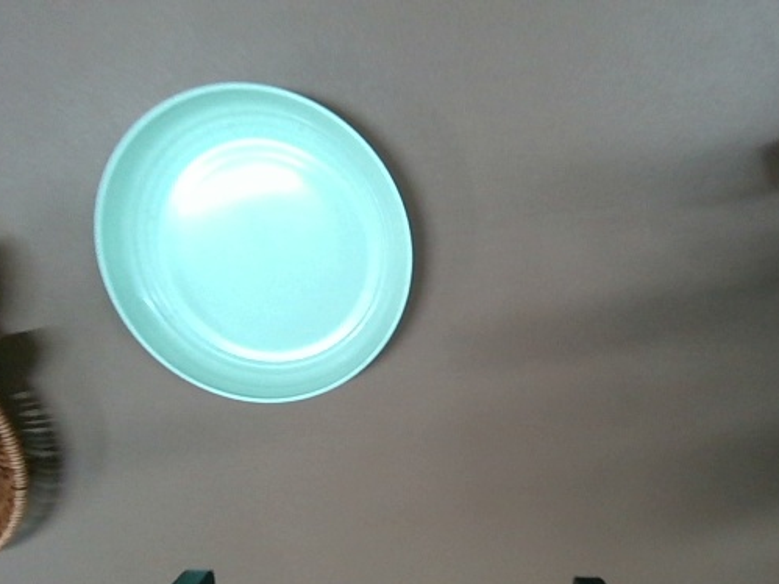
For my lab report, what is the width of the pale mint-green plate?
19.6 cm
